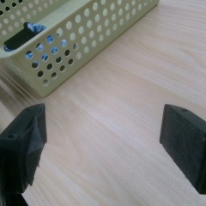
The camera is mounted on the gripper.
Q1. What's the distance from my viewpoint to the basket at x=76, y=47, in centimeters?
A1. 24.8cm

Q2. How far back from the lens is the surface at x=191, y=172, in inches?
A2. 3.2in

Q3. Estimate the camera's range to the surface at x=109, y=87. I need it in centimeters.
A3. 24.3cm

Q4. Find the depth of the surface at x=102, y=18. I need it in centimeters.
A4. 25.2cm

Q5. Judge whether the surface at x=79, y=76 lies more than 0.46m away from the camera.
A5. No

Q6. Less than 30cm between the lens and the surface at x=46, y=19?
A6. No

